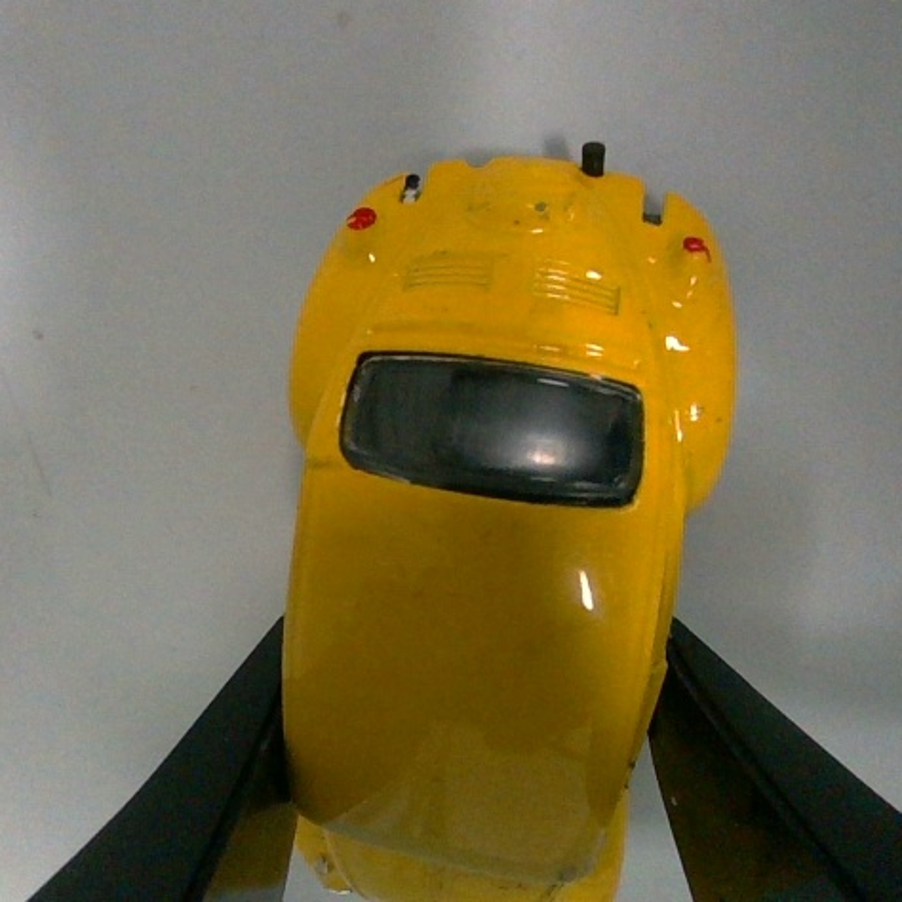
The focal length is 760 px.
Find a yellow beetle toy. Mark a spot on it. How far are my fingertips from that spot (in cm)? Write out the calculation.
Where the fingertips would meet: pixel (458, 616), depth ~ 10.2 cm
Yellow beetle toy: pixel (488, 562), depth ~ 6.9 cm
Forward = object depth - fingertip depth = 6.9 - 10.2 = -3.3 cm
Right of the fingertips ~ 0.0 cm
Down from the fingertips ~ -1.2 cm
Straight-line distance = sqrt(forward**2 + right**2 + down**2) = sqrt((-3.3)**2 + 0.0**2 + (-1.2)**2) = 3.5 cm
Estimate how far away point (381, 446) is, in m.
0.071
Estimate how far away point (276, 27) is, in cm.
9.2
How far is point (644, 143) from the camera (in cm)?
8.6
